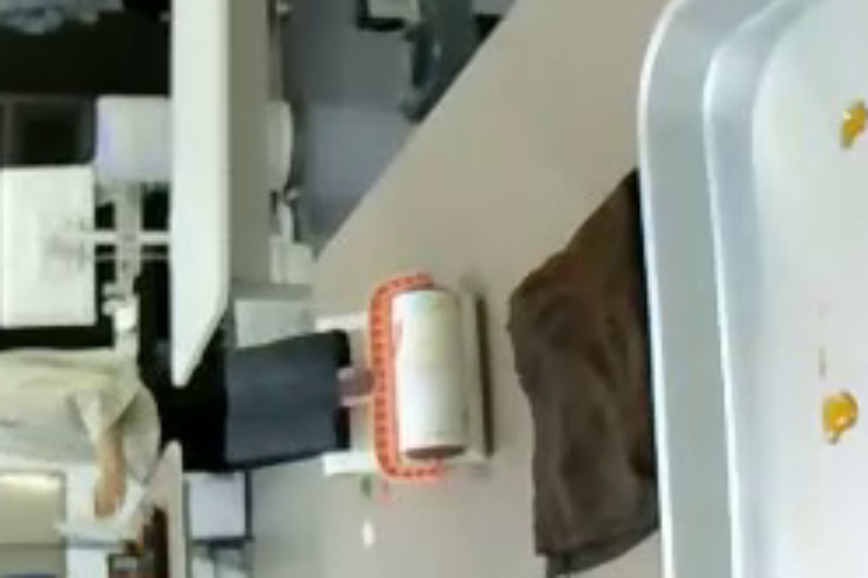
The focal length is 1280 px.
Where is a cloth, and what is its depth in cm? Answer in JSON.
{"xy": [575, 317], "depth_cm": 66.1}
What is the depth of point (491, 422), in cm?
81.4
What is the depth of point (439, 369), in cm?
80.4
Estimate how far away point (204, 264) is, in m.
2.185
